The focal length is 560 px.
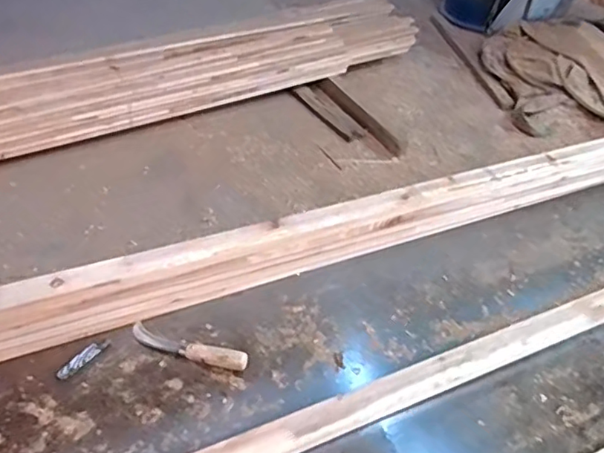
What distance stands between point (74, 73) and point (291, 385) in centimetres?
211.3

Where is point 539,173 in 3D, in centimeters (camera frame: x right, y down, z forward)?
(43.9, -9.8, 104.2)

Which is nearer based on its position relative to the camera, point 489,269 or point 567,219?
point 489,269

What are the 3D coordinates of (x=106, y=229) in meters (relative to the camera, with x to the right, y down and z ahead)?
(-0.705, 0.009, 2.037)

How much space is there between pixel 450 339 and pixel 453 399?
10.7cm

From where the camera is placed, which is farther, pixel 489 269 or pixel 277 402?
pixel 489 269

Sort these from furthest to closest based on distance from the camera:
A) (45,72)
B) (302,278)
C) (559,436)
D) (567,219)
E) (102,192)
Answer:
1. (45,72)
2. (102,192)
3. (567,219)
4. (302,278)
5. (559,436)

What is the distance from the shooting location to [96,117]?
92.73 inches

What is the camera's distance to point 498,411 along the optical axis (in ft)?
2.469

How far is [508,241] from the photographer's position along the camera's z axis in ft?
3.362

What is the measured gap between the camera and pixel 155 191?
7.217ft

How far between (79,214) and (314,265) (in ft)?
4.642

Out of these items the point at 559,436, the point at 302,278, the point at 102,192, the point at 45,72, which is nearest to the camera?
the point at 559,436

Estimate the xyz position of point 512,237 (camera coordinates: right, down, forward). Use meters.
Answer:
(0.386, 0.020, 1.036)

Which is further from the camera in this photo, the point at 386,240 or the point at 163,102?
the point at 163,102

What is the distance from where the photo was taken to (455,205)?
982mm

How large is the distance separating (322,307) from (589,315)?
409 millimetres

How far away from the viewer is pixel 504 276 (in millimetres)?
958

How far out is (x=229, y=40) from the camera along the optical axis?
2.701 metres

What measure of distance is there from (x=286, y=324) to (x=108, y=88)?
193.6 cm

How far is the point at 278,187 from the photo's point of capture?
7.467 feet

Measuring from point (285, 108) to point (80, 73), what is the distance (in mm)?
941

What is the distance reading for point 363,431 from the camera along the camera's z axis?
0.726 metres
